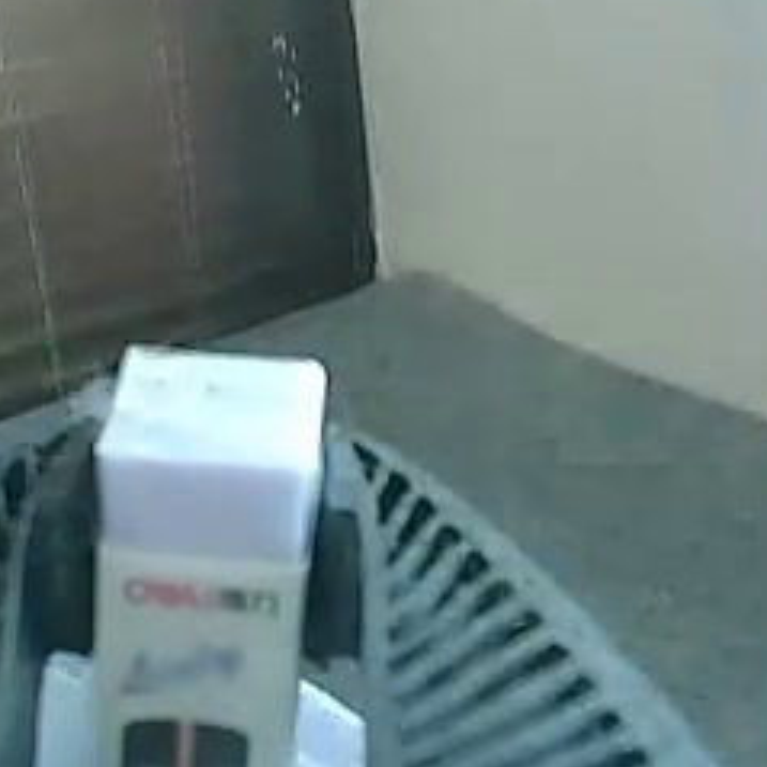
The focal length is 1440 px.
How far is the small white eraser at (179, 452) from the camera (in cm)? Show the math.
Actual size ≈ 1.8 cm
Edges: (101, 446), (321, 464)
Apparent size = sqrt((321 - 101)^2 + (464 - 446)^2) = 221 px
Distance = focal length * actual size / apparent size = 1440 * 1.8 / 221 = 11.7 cm
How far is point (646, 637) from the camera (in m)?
0.49
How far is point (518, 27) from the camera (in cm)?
73.6
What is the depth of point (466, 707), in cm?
9.3
